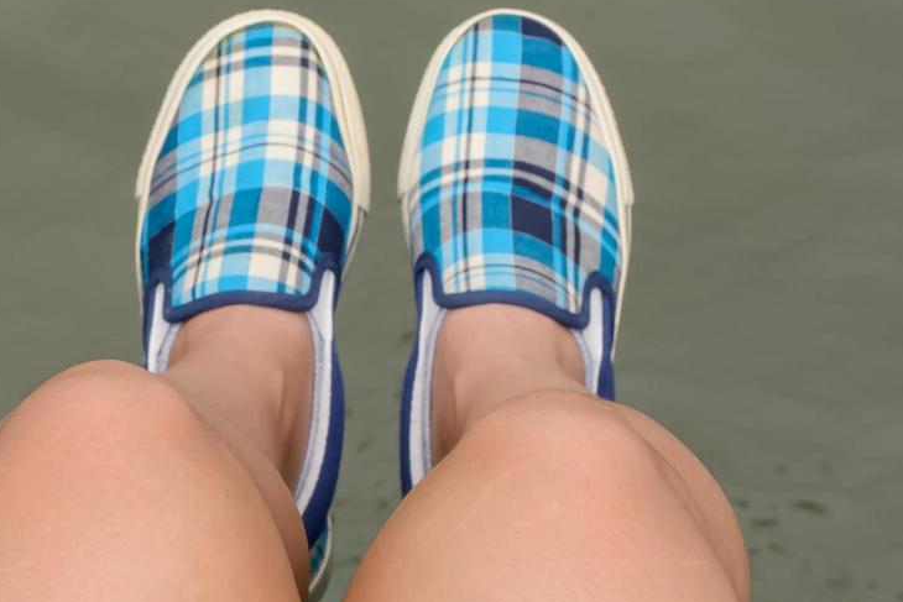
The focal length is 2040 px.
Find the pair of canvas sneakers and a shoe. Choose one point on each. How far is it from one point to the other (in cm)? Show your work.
Pair of canvas sneakers: at (307, 202), depth ≈ 80.8 cm
Shoe: at (257, 207), depth ≈ 80.0 cm
Difference across the image ≈ 1.9 cm
Depth difference = 80.8 - 80.0 = 0.8 cm
Straight-line distance = √(difference across the image² + depth difference²) = √(1.9² + 0.8²) = 2.1 cm
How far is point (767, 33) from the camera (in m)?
0.908
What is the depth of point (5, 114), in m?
0.906
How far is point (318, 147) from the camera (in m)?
0.825
